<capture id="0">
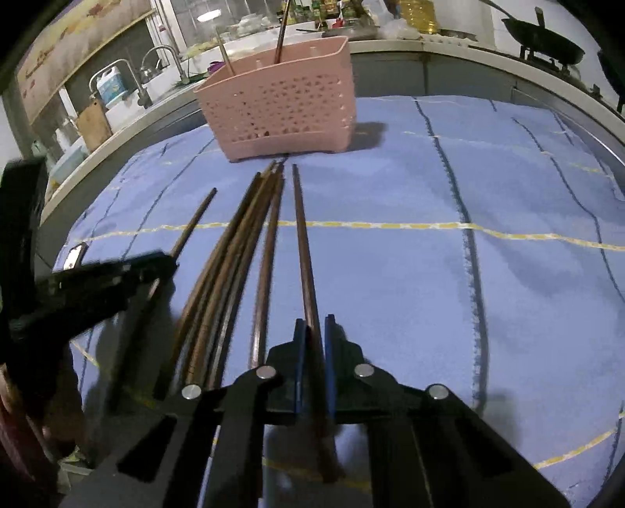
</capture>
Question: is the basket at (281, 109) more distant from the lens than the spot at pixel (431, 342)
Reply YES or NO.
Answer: YES

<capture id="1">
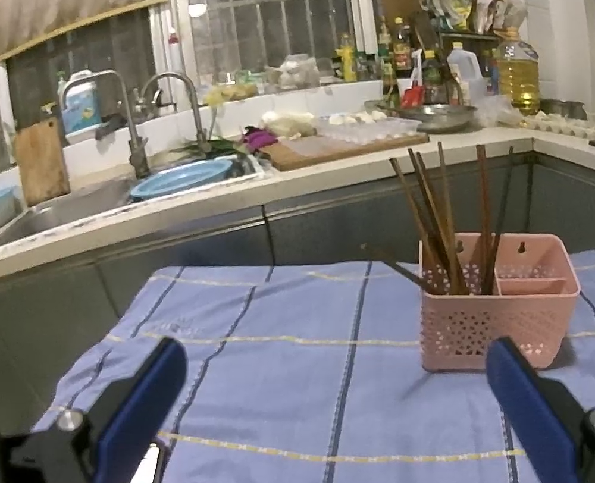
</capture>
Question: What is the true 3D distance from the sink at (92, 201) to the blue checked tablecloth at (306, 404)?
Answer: 84.7 centimeters

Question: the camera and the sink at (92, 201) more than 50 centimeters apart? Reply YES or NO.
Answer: YES

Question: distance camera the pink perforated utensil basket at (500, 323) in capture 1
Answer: 30.4 centimeters

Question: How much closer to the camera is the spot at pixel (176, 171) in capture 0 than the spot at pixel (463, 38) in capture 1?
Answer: 76.0 centimeters

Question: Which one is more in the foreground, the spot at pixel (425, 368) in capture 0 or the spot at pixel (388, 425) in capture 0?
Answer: The spot at pixel (388, 425) in capture 0

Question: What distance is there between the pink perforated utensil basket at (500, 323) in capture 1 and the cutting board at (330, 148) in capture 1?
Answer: 62.7 centimeters

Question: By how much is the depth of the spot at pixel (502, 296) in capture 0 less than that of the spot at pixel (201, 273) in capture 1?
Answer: 50.5 centimeters

